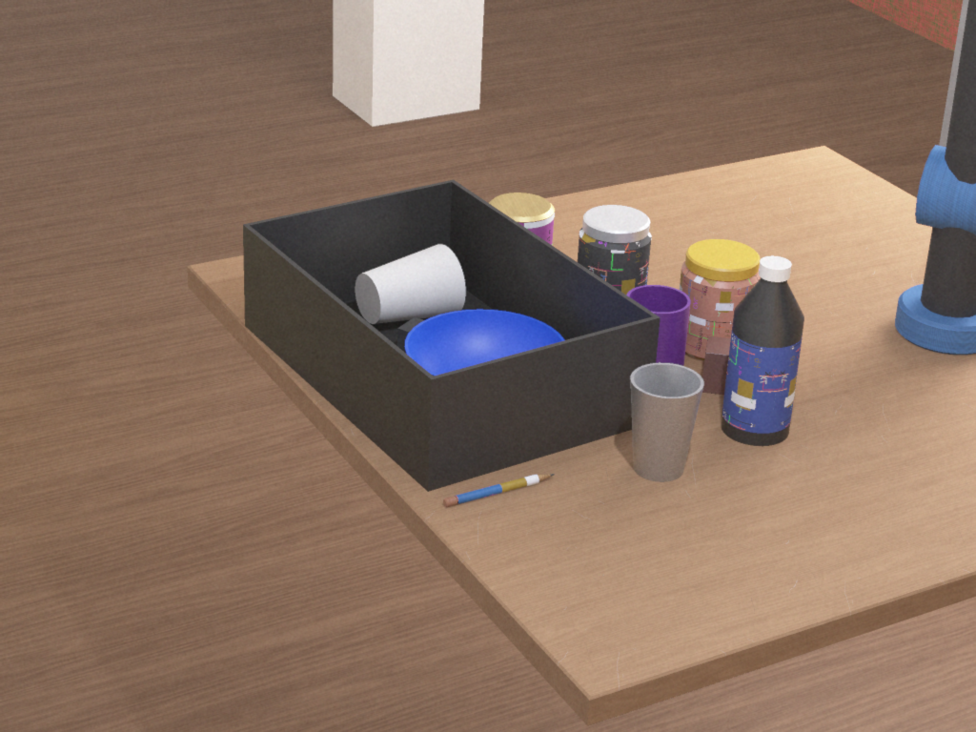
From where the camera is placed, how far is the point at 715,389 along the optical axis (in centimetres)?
199.8

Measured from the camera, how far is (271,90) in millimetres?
4892

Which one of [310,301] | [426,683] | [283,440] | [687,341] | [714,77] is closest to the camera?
[310,301]

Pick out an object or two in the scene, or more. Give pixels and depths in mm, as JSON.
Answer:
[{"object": "pen", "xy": [495, 490], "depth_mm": 1807}, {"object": "bottle", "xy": [763, 359], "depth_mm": 1866}]

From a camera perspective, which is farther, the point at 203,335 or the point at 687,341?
the point at 203,335

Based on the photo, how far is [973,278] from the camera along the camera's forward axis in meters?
2.08

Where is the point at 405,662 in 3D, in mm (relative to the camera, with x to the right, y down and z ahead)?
(-121, 437, 2853)

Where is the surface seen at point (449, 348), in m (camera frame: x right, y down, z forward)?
(-0.040, -0.018, 2.014)

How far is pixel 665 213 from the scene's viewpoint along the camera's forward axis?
7.873ft

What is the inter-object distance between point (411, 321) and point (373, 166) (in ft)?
8.17

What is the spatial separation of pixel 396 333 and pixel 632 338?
1.036ft

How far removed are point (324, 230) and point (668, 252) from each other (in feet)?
1.46

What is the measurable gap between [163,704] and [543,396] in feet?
3.71

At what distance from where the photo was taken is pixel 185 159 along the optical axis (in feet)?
14.68

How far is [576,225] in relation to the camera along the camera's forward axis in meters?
2.36

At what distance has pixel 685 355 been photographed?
207.3 cm

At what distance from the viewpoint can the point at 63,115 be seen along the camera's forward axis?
4.68 meters
